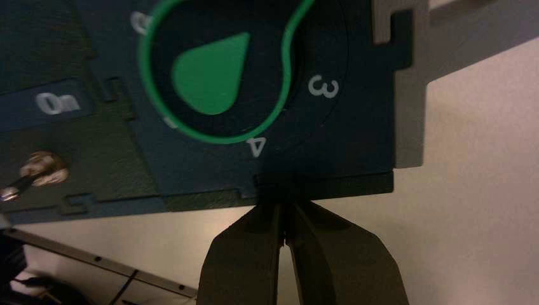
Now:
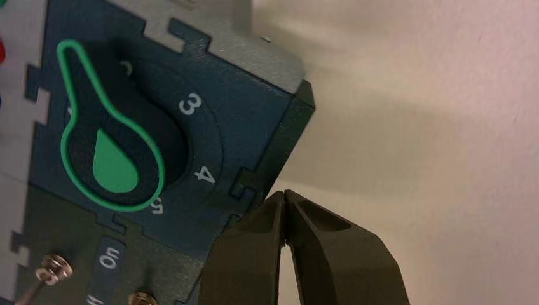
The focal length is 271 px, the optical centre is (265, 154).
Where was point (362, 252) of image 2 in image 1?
on the gripper
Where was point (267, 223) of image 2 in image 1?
on the gripper
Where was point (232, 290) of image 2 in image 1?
on the gripper
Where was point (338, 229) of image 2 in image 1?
on the gripper
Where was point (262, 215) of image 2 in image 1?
on the gripper
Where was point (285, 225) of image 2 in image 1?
on the gripper
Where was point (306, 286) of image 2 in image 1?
on the gripper
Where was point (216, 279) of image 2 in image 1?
on the gripper
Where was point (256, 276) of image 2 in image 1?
on the gripper
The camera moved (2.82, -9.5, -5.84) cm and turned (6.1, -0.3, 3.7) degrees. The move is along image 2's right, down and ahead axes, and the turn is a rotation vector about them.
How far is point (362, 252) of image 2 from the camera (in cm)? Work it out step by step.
In image 1: it moves with the camera, so can't triangulate
Depth: about 7.4 cm
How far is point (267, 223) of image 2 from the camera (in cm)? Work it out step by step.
In image 1: it moves with the camera, so can't triangulate
Depth: about 9.6 cm
